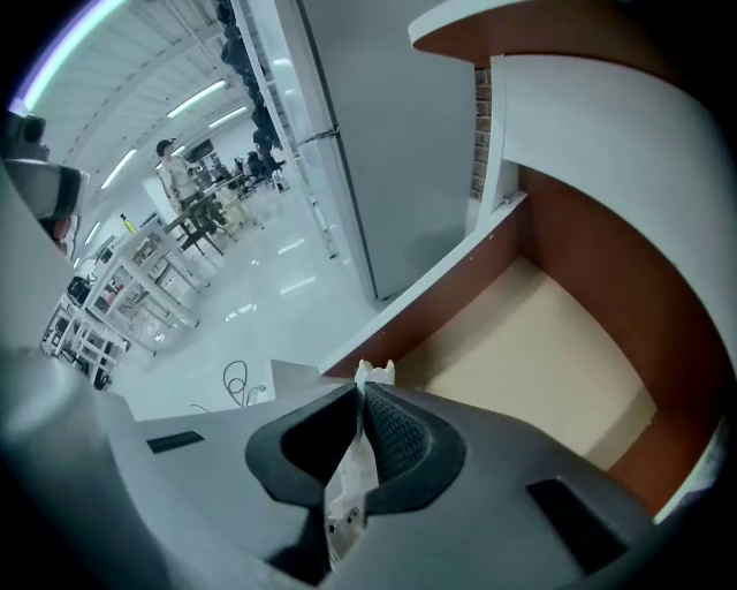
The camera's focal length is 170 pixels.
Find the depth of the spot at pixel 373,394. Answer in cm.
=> 9.4
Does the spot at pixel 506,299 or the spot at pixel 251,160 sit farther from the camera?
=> spot at pixel 251,160
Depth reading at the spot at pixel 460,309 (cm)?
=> 20.3
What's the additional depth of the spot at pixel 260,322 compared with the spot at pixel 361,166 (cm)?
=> 55.6
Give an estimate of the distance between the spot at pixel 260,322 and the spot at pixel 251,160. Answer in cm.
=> 420.1
